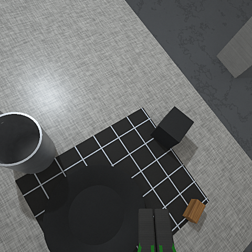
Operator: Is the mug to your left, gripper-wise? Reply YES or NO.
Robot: YES
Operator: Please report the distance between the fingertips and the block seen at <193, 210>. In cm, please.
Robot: 28.2
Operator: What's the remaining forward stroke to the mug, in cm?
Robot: 21.8
